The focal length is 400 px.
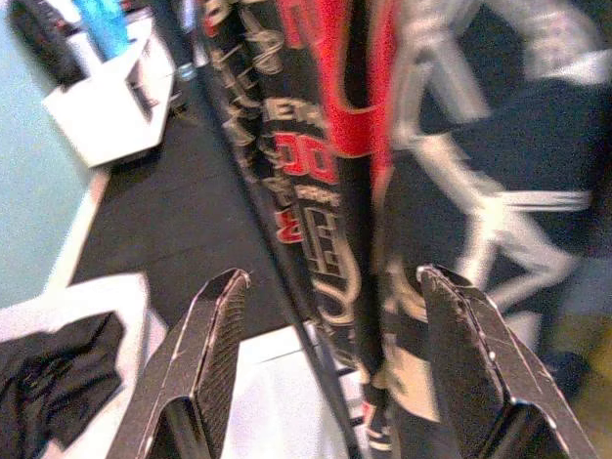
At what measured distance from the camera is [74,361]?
669mm

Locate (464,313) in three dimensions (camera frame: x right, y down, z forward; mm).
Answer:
(33, 18, 82)

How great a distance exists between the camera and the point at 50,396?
61.7 cm

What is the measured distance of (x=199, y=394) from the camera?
0.068 metres

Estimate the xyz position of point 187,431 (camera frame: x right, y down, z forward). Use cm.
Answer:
(-2.1, 3.5, 6.9)

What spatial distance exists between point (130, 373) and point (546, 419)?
2.565 feet

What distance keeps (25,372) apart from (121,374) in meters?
0.144

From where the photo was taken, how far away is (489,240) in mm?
109

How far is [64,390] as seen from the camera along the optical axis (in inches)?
24.68

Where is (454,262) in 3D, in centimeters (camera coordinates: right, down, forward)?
(4.4, 1.0, 11.8)

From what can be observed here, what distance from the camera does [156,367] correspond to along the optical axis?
2.83 inches

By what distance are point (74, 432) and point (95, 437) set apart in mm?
31

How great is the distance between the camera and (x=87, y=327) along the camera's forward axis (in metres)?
0.735

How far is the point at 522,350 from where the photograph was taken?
0.074 m

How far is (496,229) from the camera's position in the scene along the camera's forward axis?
10.6 cm

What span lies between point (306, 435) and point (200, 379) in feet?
2.864

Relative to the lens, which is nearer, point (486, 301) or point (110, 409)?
point (486, 301)

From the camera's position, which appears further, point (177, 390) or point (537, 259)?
point (537, 259)

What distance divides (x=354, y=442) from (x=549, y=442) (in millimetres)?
817

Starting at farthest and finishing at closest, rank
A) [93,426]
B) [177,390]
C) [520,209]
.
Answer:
[93,426] → [520,209] → [177,390]

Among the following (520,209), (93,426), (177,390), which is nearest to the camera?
(177,390)

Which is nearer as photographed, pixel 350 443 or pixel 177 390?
pixel 177 390
